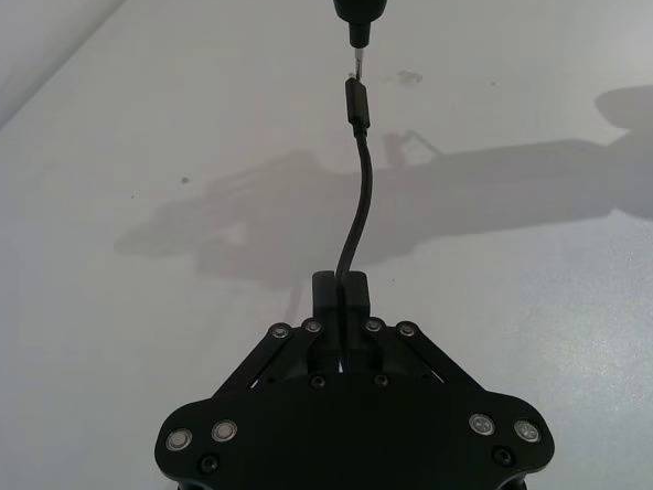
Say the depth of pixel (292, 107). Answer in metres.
roughly 0.355 metres

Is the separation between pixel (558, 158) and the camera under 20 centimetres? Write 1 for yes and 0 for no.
0

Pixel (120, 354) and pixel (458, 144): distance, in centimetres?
roughly 26.0 centimetres

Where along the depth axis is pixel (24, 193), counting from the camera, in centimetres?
roughly 34.4 centimetres

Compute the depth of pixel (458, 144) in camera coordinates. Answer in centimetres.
roughly 30.8 centimetres

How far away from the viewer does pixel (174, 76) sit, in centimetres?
roughly 40.8 centimetres

